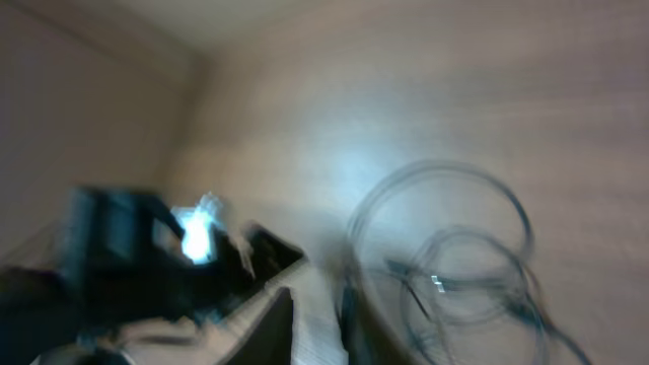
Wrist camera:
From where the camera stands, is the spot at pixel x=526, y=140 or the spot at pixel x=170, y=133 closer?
the spot at pixel x=526, y=140
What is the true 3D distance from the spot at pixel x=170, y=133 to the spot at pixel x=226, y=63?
0.242 m
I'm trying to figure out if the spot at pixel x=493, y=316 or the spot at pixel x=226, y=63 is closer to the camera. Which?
the spot at pixel x=493, y=316
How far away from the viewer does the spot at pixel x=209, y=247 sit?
0.315 m
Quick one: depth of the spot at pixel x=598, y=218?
0.282 m
